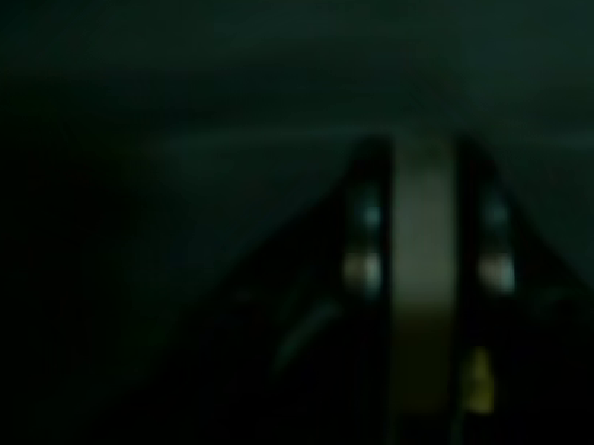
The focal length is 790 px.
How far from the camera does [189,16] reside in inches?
7.29

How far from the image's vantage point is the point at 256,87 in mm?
186

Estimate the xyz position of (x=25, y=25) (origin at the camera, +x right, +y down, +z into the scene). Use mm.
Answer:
(-61, -45, 193)

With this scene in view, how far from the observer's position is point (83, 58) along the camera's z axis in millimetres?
193

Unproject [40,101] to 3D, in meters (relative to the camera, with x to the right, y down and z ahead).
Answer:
(-0.059, -0.029, 0.197)

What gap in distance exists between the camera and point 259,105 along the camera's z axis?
7.37 inches

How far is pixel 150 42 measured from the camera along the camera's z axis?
189 millimetres

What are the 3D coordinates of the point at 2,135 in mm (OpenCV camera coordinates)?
(-69, -21, 201)

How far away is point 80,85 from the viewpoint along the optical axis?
0.637 feet

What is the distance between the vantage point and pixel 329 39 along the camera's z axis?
0.180 metres

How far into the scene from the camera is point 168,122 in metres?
0.193

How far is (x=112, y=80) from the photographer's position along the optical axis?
19.2 cm
